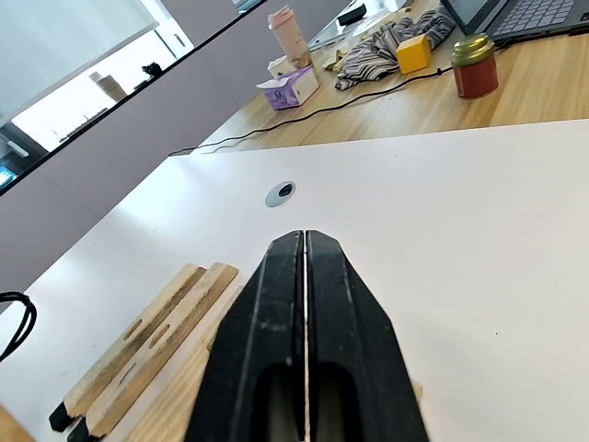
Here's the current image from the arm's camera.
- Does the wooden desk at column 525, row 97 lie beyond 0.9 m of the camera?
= No
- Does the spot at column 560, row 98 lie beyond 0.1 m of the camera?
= Yes
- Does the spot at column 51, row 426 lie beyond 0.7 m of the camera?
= No
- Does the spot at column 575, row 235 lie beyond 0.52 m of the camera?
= No
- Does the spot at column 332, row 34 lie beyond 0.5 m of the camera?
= Yes
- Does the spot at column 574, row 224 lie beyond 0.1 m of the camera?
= Yes
